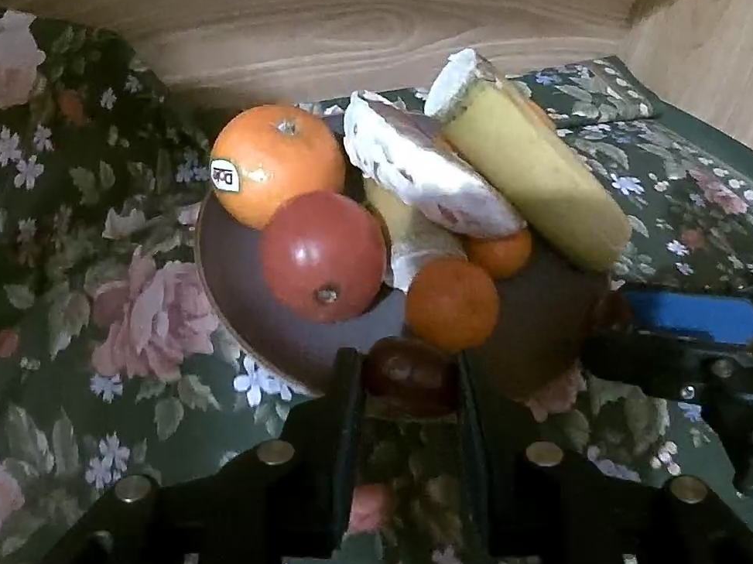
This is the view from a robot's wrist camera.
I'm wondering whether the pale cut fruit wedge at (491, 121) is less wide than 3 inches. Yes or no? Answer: Yes.
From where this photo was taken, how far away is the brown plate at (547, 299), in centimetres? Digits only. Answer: 21.4
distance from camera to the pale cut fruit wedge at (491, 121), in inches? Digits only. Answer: 6.8
